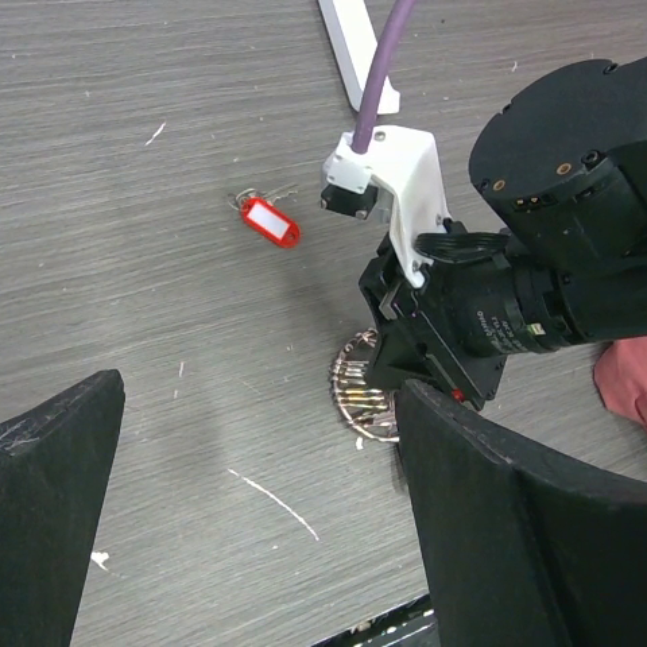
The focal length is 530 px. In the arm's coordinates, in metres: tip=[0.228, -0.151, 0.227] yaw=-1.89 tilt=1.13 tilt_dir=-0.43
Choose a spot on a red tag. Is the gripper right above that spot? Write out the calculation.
Red tag: pixel (260, 216)
Going straight down, the gripper lands at: (184, 422)
Offset right in the image ≈ 0.048 m
Offset up in the image ≈ 0.151 m
Image right, in the arm's axes = (cos(yaw), sin(yaw)) = (cos(-1.89), sin(-1.89)) = (-0.314, -0.949)
Image up, in the arm's axes = (-sin(yaw), cos(yaw)) = (0.949, -0.314)
Move = offset right × image right + offset up × image up = 0.048 × (-0.314, -0.949) + 0.151 × (0.949, -0.314) = (0.128, -0.093) m
Goal = tip + move = (0.228, -0.151) + (0.128, -0.093) = (0.356, -0.244) m
Distance to move = √(0.128² + (-0.093)²) = 0.158 m
Lined up (within 0.02 m)? 0.158 ≥ 0.02, so no
